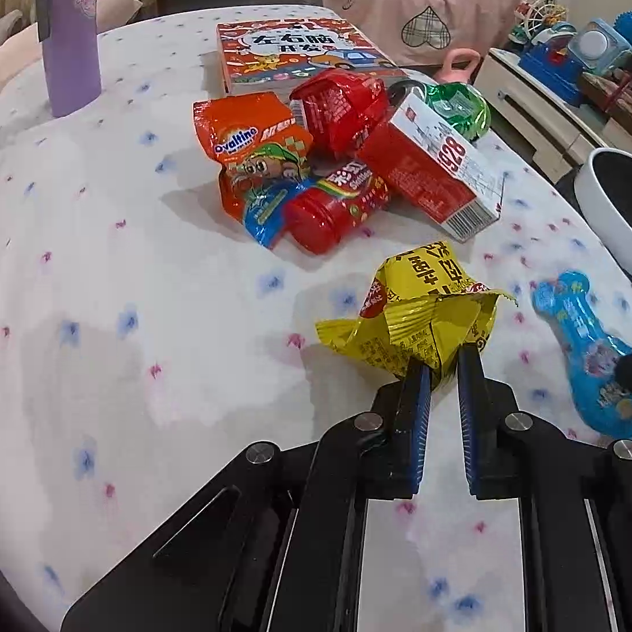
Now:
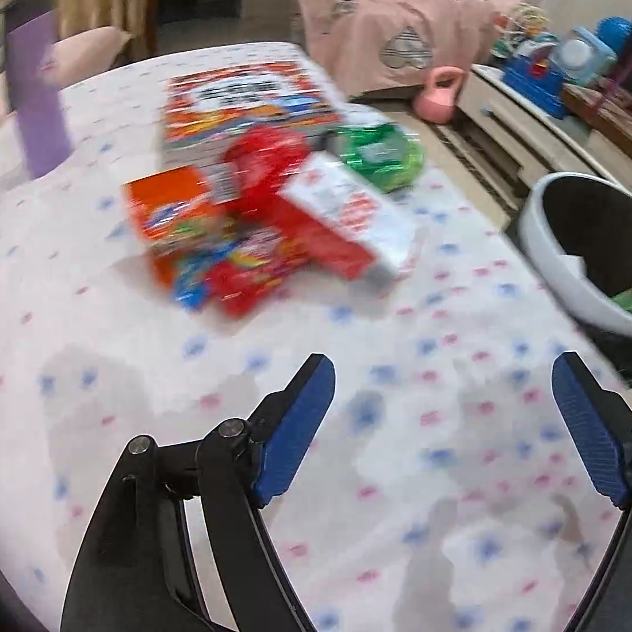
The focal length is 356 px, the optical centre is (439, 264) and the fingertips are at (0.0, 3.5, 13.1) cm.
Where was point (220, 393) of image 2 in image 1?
[307, 332]
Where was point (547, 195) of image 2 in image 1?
[597, 166]
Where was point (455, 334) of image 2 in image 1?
[540, 280]
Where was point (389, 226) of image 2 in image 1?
[477, 172]
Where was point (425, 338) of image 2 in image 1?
[516, 281]
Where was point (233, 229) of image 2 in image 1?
[308, 164]
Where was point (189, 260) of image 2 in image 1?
[260, 191]
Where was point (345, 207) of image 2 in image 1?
[443, 146]
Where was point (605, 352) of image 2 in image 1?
out of view
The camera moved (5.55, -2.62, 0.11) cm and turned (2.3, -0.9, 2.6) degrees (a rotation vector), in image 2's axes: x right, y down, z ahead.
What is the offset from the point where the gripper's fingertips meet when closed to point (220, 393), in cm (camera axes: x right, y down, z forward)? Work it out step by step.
Same point in image 1: (307, 332)
Lens distortion: too large to triangulate
Estimated depth ≈ 14.6 cm
Right of the camera ≈ -11.1 cm
Down from the camera ≈ 6.5 cm
From the fingertips = (right, down, depth) - fingertips = (-11.1, 6.5, 14.6) - (0.0, 3.5, 13.1) = (-11.1, 3.0, 1.5) cm
Between the fingers? no
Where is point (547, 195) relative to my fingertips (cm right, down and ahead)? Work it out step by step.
Same point in image 1: (597, 166)
Lens distortion: too large to triangulate
Estimated depth ≈ 32.9 cm
Right of the camera ≈ 10.5 cm
Down from the camera ≈ -6.7 cm
From the fingertips = (right, down, depth) - fingertips = (10.5, -6.7, 32.9) - (0.0, 3.5, 13.1) = (10.5, -10.2, 19.8) cm
Between the fingers? no
